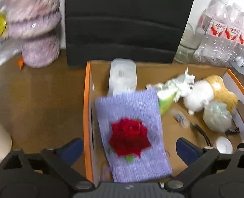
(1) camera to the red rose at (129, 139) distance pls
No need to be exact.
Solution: Roughly 20 centimeters from the viewpoint.
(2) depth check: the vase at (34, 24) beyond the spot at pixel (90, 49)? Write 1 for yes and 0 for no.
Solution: 0
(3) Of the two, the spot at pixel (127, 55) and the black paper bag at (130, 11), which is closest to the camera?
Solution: It's the black paper bag at (130, 11).
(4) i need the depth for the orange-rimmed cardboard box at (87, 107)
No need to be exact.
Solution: Roughly 20 centimeters from the viewpoint.
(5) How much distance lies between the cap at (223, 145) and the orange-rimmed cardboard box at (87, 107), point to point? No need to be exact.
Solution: ~25 centimeters
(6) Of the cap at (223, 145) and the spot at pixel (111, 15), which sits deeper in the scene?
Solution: The spot at pixel (111, 15) is further away.
